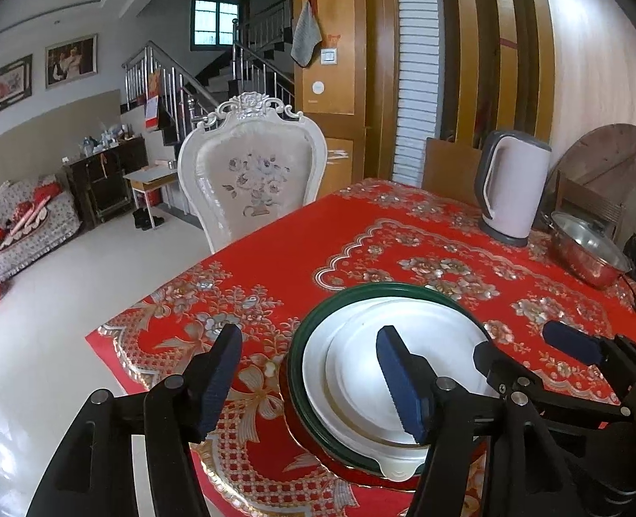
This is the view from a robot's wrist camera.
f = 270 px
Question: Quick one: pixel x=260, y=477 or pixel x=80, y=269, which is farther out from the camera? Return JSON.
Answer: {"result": "pixel x=80, y=269"}

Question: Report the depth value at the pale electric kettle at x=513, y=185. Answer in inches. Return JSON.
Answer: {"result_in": 17.6}

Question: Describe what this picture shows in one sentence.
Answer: Black gripper arms reach over a table with a patterned red cloth, stacked dishes, a kettle and a metal pot, with an ornate white chair and a staircase behind.

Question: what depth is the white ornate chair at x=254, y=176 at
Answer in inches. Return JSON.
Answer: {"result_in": 32.0}

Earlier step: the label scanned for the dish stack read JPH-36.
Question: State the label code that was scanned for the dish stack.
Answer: JPH-36

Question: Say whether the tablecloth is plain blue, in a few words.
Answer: No, it's red and patterned.

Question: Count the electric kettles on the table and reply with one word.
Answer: One

